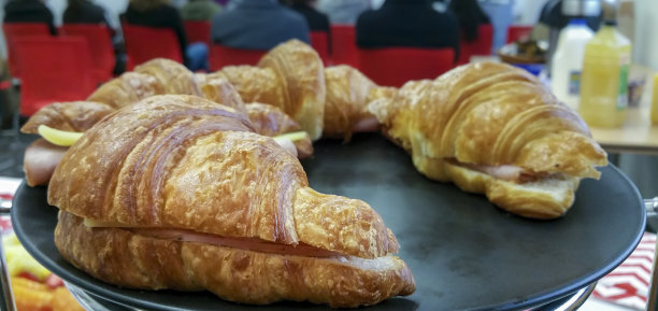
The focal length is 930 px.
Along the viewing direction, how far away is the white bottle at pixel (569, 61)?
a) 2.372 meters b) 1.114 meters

a

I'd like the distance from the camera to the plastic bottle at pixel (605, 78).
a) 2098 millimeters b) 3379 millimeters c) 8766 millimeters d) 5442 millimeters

a

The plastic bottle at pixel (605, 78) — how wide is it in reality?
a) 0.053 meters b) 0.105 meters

b

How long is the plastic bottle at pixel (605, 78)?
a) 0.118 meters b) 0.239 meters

b

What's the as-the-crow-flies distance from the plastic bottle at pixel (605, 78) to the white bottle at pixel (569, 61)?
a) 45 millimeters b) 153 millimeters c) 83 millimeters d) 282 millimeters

d

